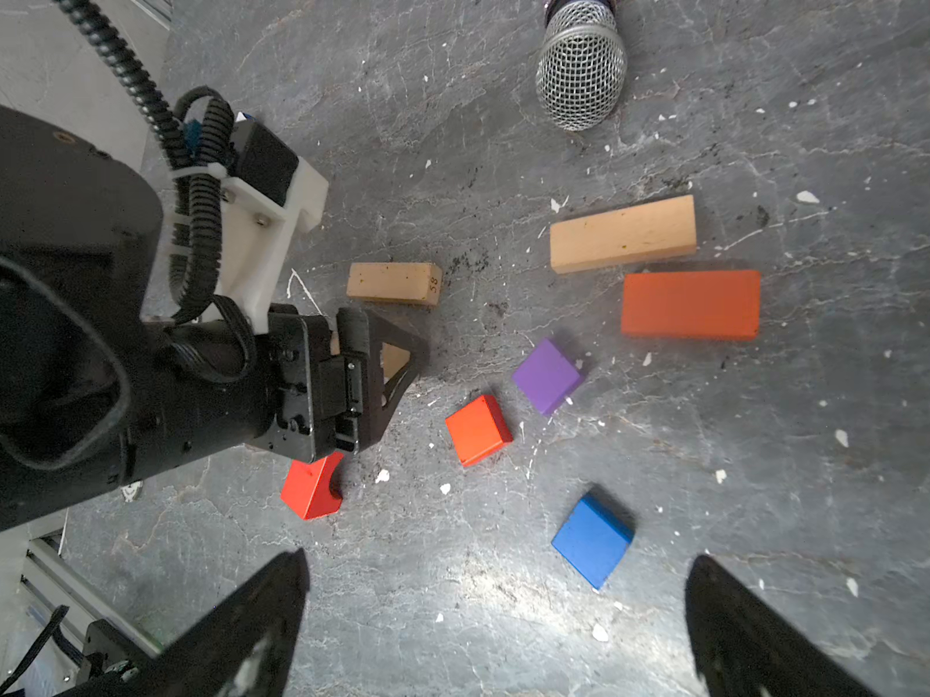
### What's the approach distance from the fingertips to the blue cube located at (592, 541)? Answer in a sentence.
Depth-wise, along the approach, the blue cube located at (592, 541) lies in front of the fingers by 0.071 metres.

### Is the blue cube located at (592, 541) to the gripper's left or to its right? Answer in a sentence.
For alignment with the blue cube located at (592, 541), the direction of travel is right.

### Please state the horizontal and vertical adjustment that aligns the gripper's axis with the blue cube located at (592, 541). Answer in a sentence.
To line the gripper up with the blue cube located at (592, 541) in its own frame, it should move 0.050 metres right and 0.080 metres down.

